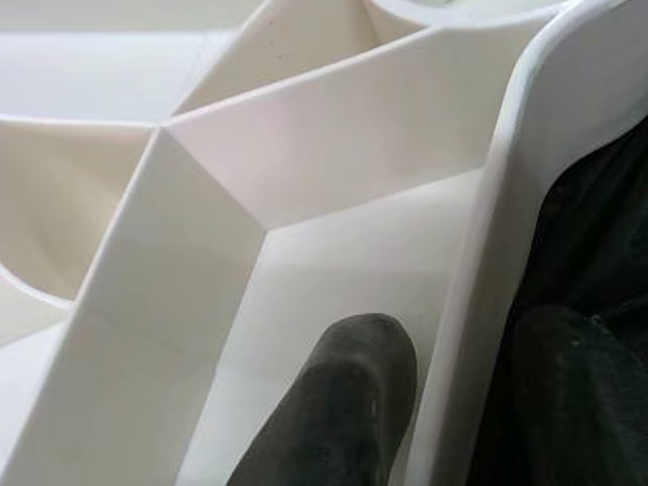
1. What is the depth value of the surface at (631,91) in millimeters?
roughly 107 mm
2. How far away does the surface at (44,123) sit from the point where this was shot in millimeters?
roughly 138 mm
3. Need depth of the surface at (553,268) from the camera. Report lengths in millimeters.
roughly 107 mm
4. What's the range from the camera to the surface at (281,450) in millimeters?
roughly 65 mm
